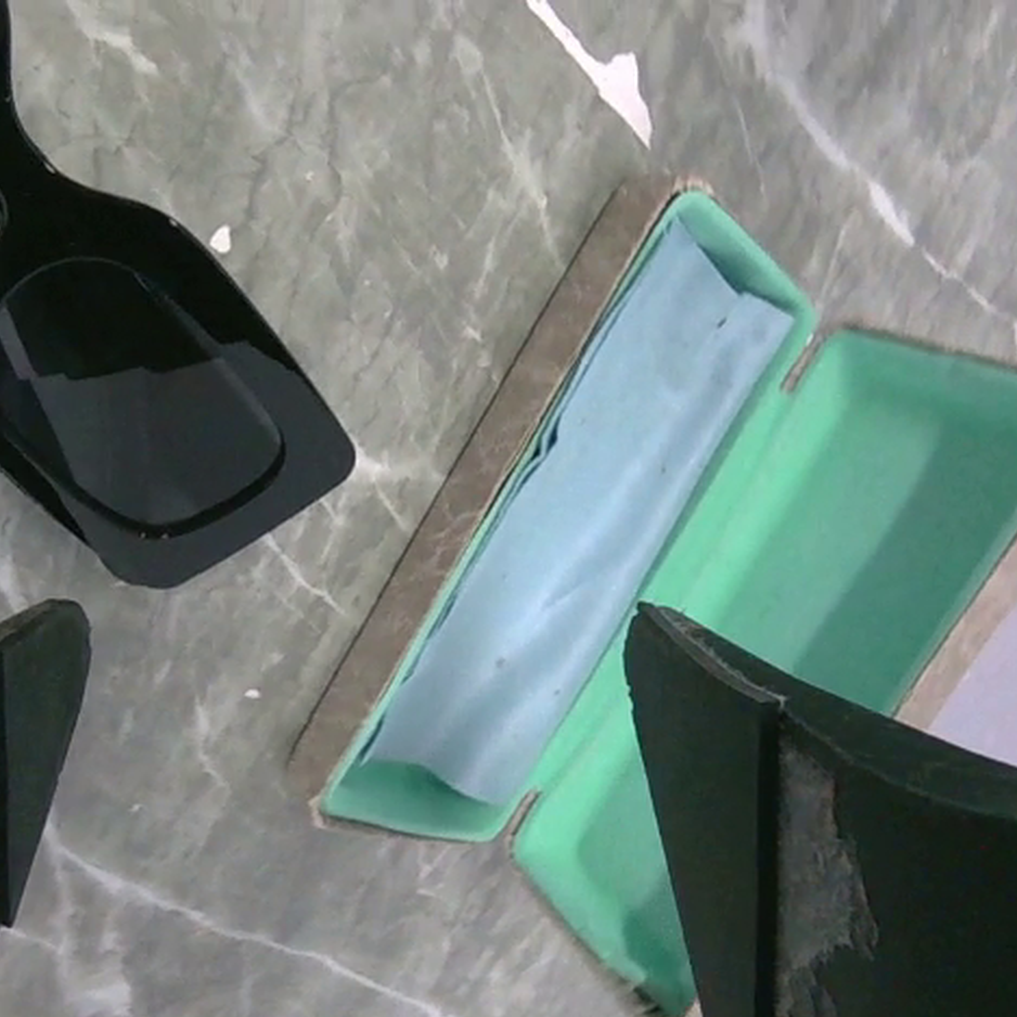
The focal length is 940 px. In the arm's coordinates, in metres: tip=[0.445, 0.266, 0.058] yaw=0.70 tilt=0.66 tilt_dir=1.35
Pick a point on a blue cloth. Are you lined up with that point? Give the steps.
Blue cloth: pixel (571, 554)
Going straight down, the gripper lands at: (233, 512)
Offset right in the image ≈ 0.080 m
Offset up in the image ≈ -0.028 m
Image right, in the arm's axes = (cos(yaw), sin(yaw)) = (cos(0.70), sin(0.70)) = (0.765, 0.644)
Image up, in the arm's axes = (-sin(yaw), cos(yaw)) = (-0.644, 0.765)
Move = offset right · image right + offset up · image up = 0.080 · (0.765, 0.644) + (-0.028) · (-0.644, 0.765) = (0.079, 0.030) m
Goal = tip + move = (0.445, 0.266) + (0.079, 0.030) = (0.524, 0.296) m
Distance to move = √(0.079² + 0.030²) = 0.085 m
Lined up (within 0.02 m)? 0.085 ≥ 0.02, so no
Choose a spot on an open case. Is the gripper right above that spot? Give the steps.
Open case: pixel (950, 467)
Going straight down, the gripper lands at: (233, 512)
Offset right in the image ≈ 0.135 m
Offset up in the image ≈ 0.002 m
Image right, in the arm's axes = (cos(yaw), sin(yaw)) = (cos(0.70), sin(0.70)) = (0.765, 0.644)
Image up, in the arm's axes = (-sin(yaw), cos(yaw)) = (-0.644, 0.765)
Move = offset right · image right + offset up · image up = 0.135 · (0.765, 0.644) + 0.002 · (-0.644, 0.765) = (0.102, 0.088) m
Goal = tip + move = (0.445, 0.266) + (0.102, 0.088) = (0.547, 0.354) m
Distance to move = √(0.102² + 0.088²) = 0.135 m
Lined up (within 0.02 m)? 0.135 ≥ 0.02, so no
